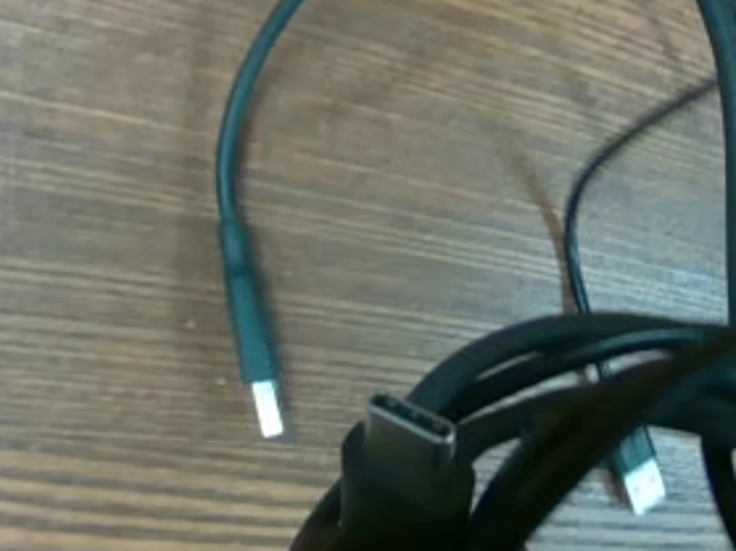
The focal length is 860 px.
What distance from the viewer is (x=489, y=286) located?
8.92 inches

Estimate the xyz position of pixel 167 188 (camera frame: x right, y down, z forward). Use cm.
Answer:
(-4.5, -2.0, 19.7)

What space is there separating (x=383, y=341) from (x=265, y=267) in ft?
0.117

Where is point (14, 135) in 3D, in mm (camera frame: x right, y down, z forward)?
(-75, -30, 185)

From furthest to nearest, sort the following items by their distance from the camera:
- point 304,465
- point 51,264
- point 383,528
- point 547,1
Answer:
point 547,1 > point 304,465 > point 51,264 > point 383,528

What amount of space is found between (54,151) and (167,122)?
0.083 feet

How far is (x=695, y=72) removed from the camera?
250 millimetres

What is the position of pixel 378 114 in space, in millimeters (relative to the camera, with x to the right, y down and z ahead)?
(3, -40, 214)

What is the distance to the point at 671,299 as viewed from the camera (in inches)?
9.79

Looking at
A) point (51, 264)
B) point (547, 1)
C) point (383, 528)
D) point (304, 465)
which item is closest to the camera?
point (383, 528)

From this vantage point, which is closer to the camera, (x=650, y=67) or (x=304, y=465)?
(x=304, y=465)

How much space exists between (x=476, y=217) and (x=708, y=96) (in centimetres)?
8.7

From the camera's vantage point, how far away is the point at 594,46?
23.7 centimetres

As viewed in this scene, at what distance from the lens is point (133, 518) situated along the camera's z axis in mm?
196

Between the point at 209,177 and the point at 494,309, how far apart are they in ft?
0.269

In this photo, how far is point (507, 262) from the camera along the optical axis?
22.8cm

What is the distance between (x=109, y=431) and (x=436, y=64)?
119 mm

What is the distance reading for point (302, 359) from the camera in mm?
209

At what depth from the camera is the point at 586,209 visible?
0.778ft

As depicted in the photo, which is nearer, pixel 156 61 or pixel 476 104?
pixel 156 61

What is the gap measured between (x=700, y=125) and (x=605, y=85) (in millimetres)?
36

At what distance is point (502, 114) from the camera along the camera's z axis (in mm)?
227
